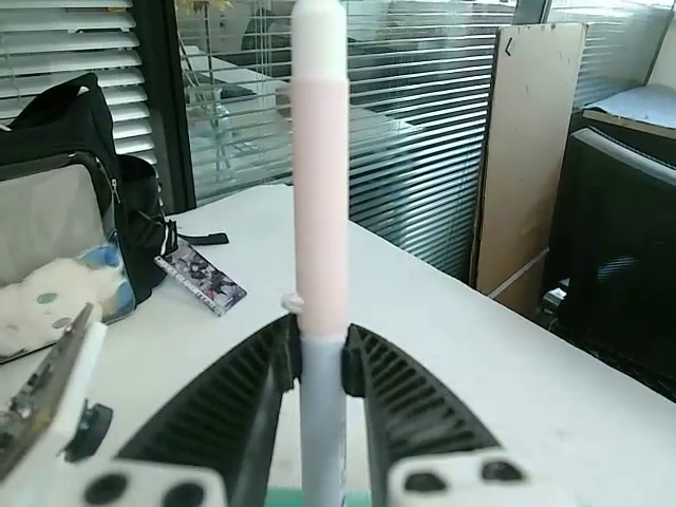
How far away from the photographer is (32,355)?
0.456 meters

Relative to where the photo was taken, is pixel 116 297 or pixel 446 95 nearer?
pixel 116 297

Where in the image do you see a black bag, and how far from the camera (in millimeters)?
[74, 158], 423 millimeters

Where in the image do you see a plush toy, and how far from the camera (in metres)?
(48, 301), 0.440 metres

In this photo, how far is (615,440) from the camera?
0.413 m

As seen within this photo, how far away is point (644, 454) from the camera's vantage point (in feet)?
1.317

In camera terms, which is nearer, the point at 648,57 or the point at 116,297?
the point at 116,297

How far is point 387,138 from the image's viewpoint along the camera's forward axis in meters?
1.027

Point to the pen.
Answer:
(319,158)

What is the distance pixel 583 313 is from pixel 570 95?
0.828m

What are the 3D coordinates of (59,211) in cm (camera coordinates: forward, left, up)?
(42.9, 25.9, 3.8)

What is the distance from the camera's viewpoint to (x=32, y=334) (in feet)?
1.452

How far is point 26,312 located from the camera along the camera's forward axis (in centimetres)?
43.2

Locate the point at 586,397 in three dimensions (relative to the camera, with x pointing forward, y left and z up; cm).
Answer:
(45.3, -22.5, -13.6)

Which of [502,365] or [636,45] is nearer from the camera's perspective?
[502,365]

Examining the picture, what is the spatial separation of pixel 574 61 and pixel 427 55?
487mm

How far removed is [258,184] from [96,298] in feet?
1.398

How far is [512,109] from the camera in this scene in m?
1.101

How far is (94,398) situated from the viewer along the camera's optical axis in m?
0.420

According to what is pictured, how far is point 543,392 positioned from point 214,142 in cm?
59.2
